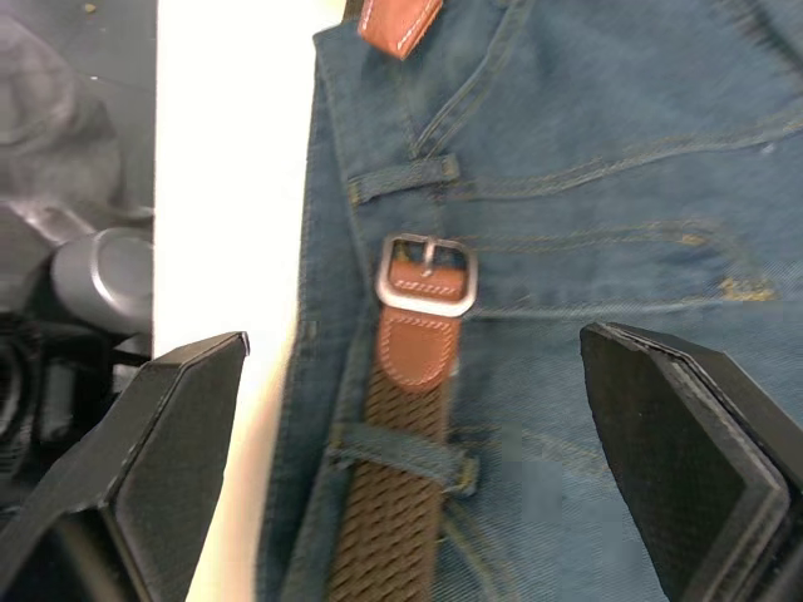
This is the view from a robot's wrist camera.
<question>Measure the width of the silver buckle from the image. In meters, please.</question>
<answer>0.038</answer>
